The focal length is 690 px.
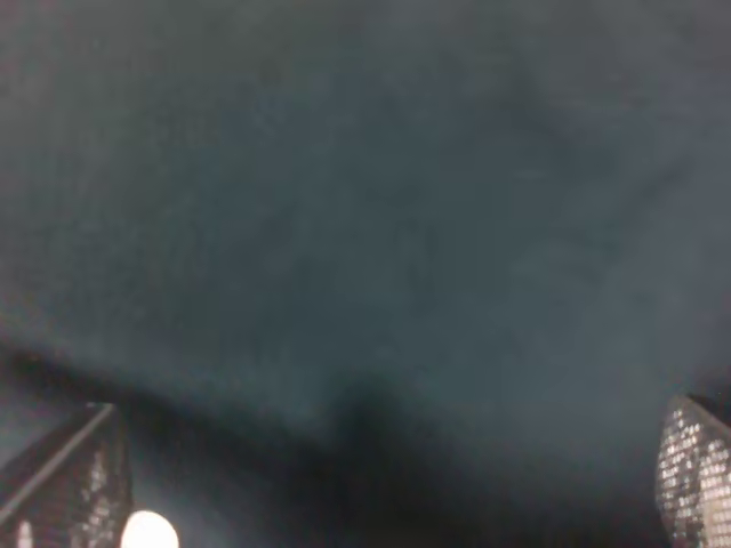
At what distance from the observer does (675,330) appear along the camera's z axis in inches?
7.09

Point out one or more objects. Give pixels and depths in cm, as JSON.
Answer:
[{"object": "black short sleeve", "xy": [366, 206], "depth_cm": 18.4}]

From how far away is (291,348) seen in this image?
183 millimetres

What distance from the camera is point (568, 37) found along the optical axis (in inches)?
7.17

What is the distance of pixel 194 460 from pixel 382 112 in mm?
105

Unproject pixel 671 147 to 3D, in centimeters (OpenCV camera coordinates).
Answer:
(7.6, -3.2, 17.7)

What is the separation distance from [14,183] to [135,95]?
0.127ft

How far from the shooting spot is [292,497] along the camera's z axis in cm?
18.2

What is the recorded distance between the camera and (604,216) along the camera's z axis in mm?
178

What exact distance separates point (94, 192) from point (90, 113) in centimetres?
2.0

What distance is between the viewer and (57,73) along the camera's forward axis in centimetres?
17.9

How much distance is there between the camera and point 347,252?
18.2 centimetres

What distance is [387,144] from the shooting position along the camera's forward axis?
0.186 m

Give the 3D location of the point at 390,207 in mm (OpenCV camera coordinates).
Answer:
(6, -18, 183)

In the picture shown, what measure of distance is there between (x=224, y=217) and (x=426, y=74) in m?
0.065
